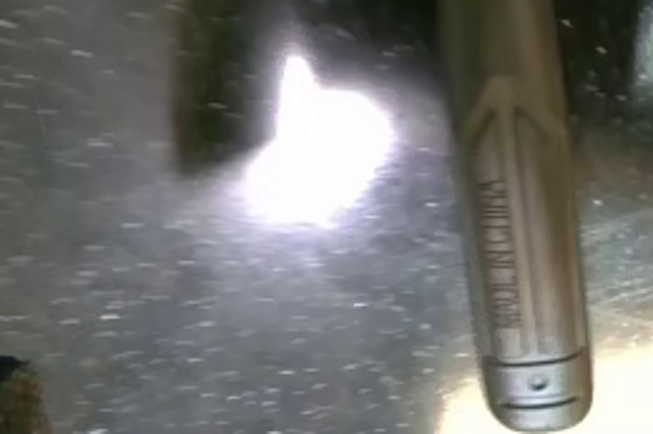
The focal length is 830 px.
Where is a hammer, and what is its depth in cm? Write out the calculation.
Pixel: (496, 161)
Edges: (441, 50), (556, 35)
Size in pixels = √((556 − 441)² + (50 − 35)²) = 116 px
Real size ≈ 1.6 cm
Depth = focal length × real size ÷ size in pixels = 830 × 1.6 ÷ 116 = 11.4 cm
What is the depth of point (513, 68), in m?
0.112
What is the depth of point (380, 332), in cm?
14.3
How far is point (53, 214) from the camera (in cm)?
13.8
